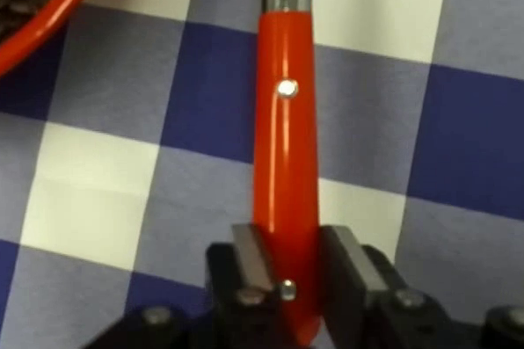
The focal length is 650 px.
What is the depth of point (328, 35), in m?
0.210
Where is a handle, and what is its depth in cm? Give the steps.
Pixel: (285, 183)
Edge pixels: (254, 178), (317, 177)
Apparent size = sqrt((317 - 254)^2 + (178 - 177)^2) = 63 px
Real size ≈ 1.6 cm
Distance = focal length * real size / apparent size = 650 * 1.6 / 63 = 16.5 cm
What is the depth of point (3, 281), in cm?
22.0
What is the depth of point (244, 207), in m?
0.209
